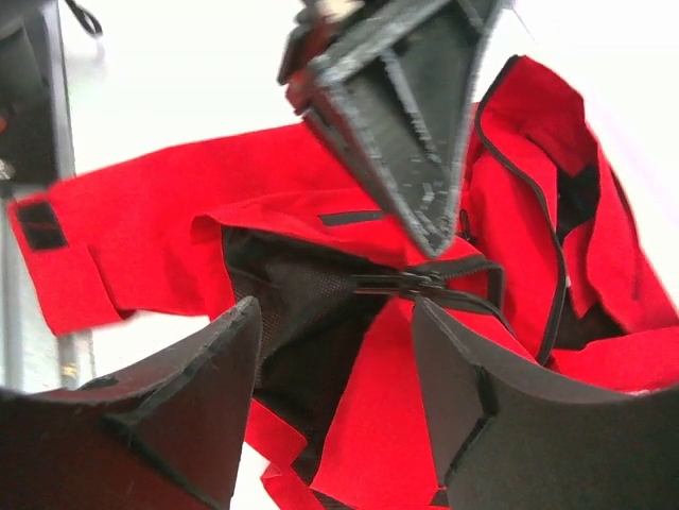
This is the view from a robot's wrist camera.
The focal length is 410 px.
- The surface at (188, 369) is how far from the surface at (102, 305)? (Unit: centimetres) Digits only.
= 22.8
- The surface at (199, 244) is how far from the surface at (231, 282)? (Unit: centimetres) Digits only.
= 3.7
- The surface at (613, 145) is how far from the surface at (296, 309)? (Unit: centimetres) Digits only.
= 59.8
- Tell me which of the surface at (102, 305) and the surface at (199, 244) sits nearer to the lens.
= surface at (102, 305)
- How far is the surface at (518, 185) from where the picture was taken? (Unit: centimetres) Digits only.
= 39.3
